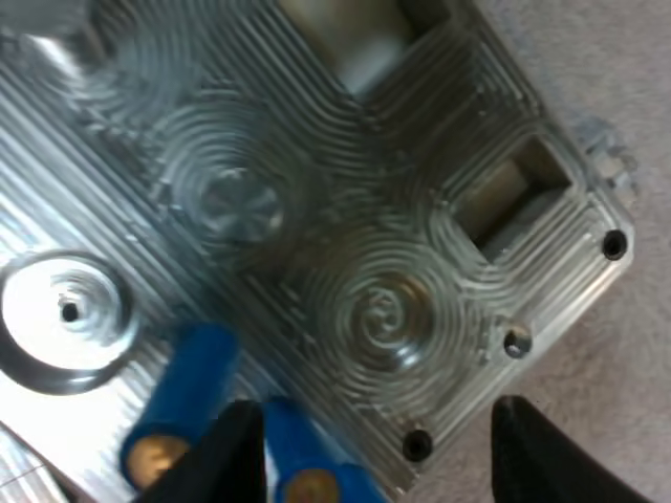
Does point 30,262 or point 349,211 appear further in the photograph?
point 349,211

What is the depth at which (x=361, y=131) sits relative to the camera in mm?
187

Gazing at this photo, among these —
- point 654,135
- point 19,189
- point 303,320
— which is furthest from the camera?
point 654,135

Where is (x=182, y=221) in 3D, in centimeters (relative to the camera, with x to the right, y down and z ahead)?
(-4.4, -1.1, 17.7)

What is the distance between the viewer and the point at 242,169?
17.9 cm

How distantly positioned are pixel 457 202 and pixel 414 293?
1.25 inches

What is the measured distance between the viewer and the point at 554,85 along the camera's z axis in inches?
10.54

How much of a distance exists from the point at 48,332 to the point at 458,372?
0.400 ft

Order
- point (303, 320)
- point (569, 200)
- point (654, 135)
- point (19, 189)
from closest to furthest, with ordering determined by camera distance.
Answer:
point (19, 189), point (303, 320), point (569, 200), point (654, 135)

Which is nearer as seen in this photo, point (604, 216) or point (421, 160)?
point (421, 160)

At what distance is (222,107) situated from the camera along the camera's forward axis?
0.176 m

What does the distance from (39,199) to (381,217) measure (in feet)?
0.308

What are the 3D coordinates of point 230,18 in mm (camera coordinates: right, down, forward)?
(-31, -66, 174)

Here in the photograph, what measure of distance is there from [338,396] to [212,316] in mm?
46

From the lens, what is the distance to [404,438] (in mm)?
202

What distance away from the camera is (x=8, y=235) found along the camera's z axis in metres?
0.166

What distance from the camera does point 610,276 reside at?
21.7 centimetres

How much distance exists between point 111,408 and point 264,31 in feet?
0.369

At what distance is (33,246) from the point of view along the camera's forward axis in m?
0.168

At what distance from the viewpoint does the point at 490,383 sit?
0.687 feet

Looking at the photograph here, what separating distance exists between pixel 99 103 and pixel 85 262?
0.042 meters

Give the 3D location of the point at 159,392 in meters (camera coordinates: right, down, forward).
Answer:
(-0.042, 0.030, 0.148)
